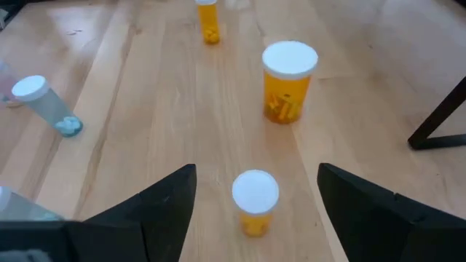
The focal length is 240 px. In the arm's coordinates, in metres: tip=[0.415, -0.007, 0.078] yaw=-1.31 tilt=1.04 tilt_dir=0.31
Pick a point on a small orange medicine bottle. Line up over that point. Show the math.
Small orange medicine bottle: at (255, 190)
Spot straight below the gripper: (257, 194)
Error right in the image ~ -0.001 m
Error up in the image ~ 0.002 m
Image right, in the arm's axes = (cos(yaw), sin(yaw)) = (cos(-1.31), sin(-1.31)) = (0.258, -0.966)
Image up, in the arm's axes = (-sin(yaw), cos(yaw)) = (0.966, 0.258)
Move = error right * image right + error up * image up = -0.001 * (0.258, -0.966) + 0.002 * (0.966, 0.258) = (0.002, 0.001) m
New position = tip + move = (0.415, -0.007) + (0.002, 0.001) = (0.417, -0.006) m
Length of the move = sqrt(0.002**2 + 0.001**2) = 0.002 m
Lined up before moving (within 0.02 m)? 0.002 < 0.02, so yes
